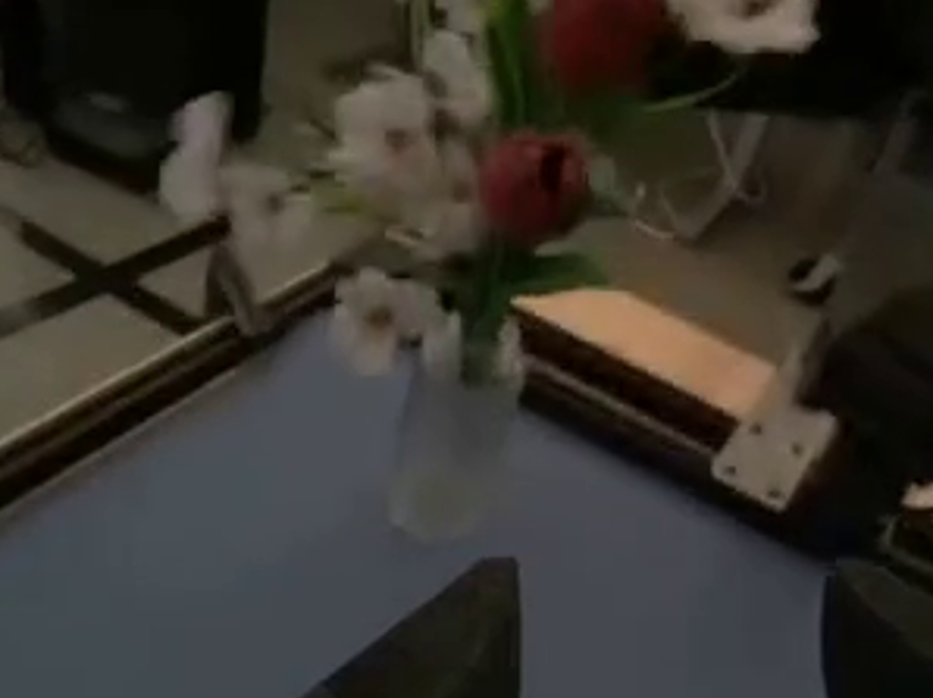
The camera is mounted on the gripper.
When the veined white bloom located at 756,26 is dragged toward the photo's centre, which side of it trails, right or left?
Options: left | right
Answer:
right
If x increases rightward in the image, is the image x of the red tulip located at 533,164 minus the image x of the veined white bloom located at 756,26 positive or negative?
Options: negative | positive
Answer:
negative
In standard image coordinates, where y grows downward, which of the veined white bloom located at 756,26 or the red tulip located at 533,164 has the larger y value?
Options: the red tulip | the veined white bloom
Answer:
the red tulip
